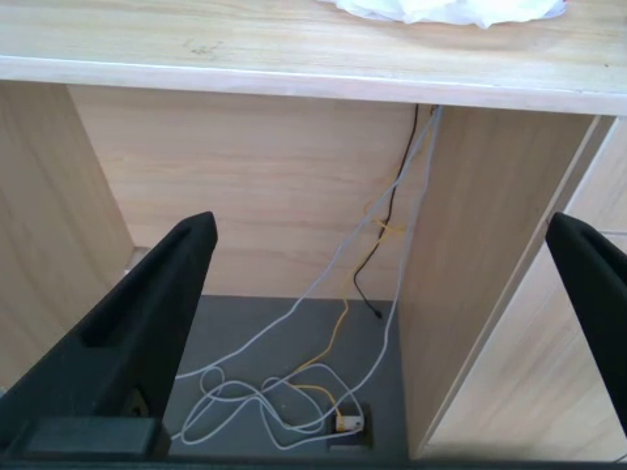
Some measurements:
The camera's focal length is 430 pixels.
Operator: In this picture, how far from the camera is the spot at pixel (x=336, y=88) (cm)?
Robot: 30.9 centimeters.
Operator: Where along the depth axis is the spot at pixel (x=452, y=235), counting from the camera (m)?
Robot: 0.757 meters.
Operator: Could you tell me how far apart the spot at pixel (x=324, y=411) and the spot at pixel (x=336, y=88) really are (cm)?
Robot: 102.3 centimeters.
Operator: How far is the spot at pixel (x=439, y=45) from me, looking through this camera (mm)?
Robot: 354 millimeters.
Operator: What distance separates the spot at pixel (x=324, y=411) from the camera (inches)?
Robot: 45.6 inches.
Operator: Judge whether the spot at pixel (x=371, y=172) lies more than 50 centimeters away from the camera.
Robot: Yep.
